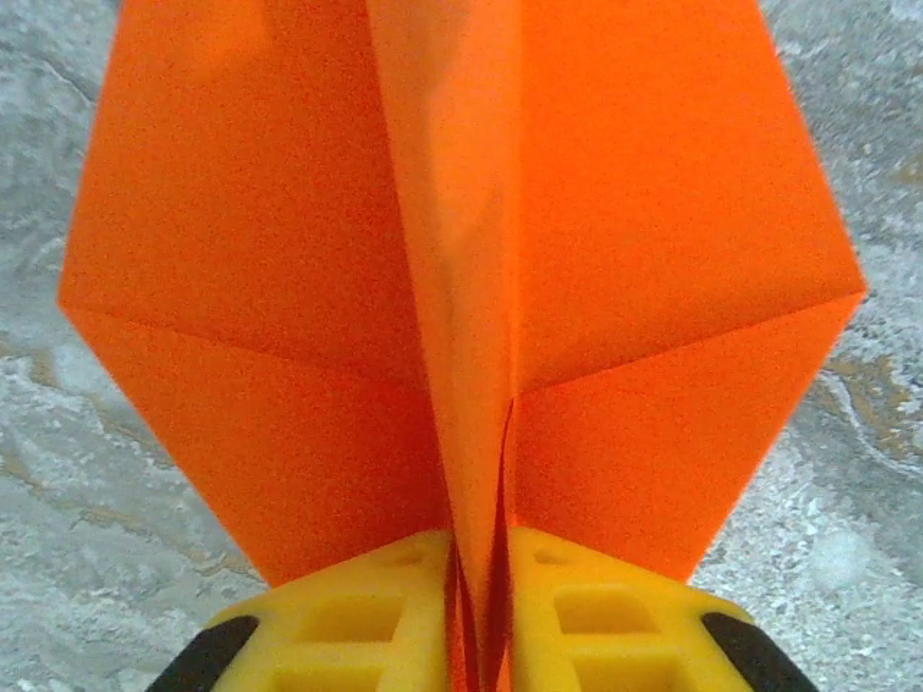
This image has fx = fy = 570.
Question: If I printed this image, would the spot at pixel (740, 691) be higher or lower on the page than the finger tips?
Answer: Lower.

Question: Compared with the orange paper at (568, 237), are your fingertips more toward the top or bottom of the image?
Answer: Bottom.

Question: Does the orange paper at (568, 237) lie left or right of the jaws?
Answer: right

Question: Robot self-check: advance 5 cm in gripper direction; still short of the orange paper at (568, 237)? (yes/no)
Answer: No.

